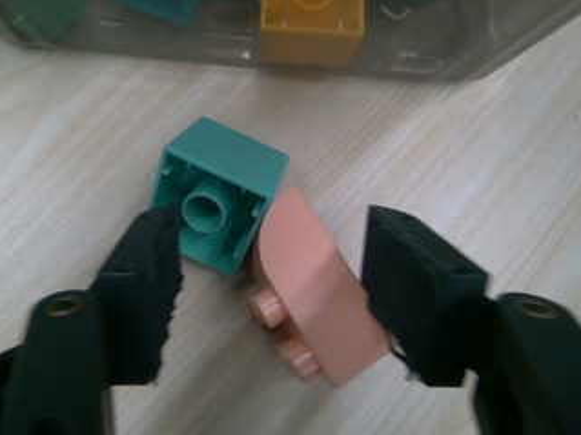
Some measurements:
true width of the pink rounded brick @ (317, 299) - 0.024 meters.
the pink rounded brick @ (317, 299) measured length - 0.041 meters.
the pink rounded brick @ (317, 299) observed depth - 0.092 meters.
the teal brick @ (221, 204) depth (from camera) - 0.103 meters.
